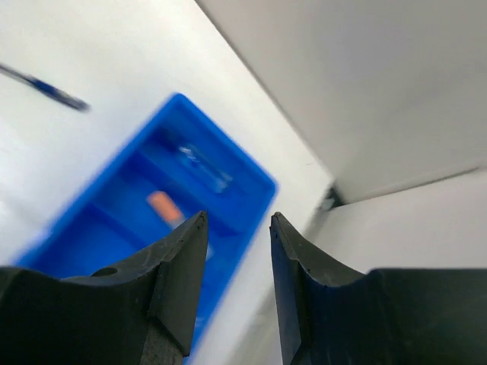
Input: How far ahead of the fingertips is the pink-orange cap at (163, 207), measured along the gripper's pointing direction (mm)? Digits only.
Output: 148
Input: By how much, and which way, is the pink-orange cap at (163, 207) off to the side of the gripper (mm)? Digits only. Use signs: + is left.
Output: 112
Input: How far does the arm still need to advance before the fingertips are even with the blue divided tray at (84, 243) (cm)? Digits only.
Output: 8.7
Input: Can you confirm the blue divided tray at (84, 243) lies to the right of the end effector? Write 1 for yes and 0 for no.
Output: 0
